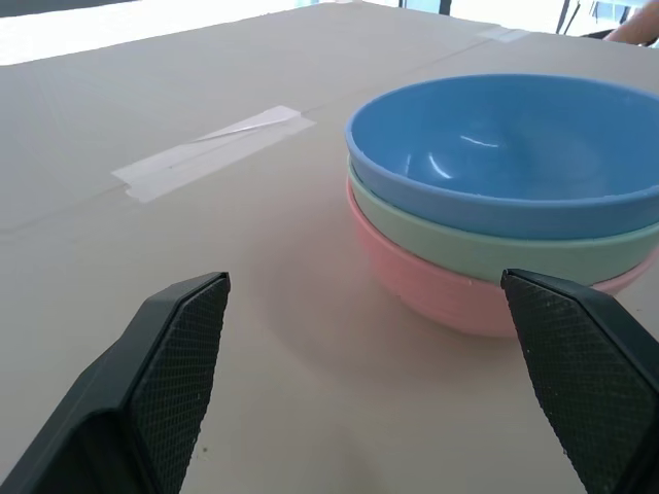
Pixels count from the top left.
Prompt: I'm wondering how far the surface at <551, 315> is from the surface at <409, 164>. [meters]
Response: Looks like 0.17 m.

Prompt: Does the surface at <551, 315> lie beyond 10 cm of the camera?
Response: No

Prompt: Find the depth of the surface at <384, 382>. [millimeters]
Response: I'd estimate 175 mm.

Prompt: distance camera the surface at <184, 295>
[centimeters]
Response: Around 8 cm.

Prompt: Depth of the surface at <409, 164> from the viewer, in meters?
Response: The depth is 0.23 m.

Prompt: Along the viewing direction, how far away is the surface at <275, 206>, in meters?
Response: It's about 0.28 m away.

